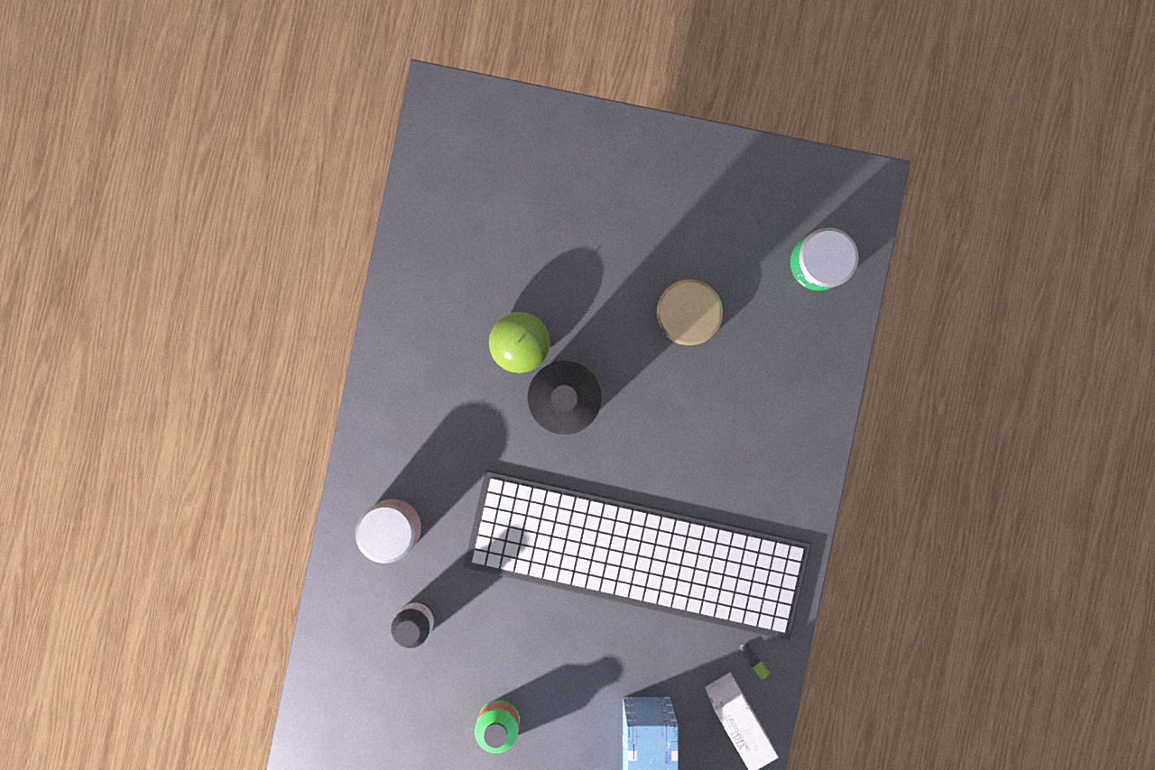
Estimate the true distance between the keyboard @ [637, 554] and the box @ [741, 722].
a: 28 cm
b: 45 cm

a

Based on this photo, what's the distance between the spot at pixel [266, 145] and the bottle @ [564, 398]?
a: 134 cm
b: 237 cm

a

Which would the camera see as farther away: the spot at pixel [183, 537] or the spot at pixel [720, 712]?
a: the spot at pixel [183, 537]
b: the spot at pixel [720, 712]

a

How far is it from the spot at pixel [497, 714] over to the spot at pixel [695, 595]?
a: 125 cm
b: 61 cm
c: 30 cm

c

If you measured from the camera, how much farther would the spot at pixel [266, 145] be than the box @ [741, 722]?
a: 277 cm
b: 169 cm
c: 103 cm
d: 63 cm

c

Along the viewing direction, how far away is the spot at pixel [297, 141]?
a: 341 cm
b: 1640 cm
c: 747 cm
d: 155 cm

a

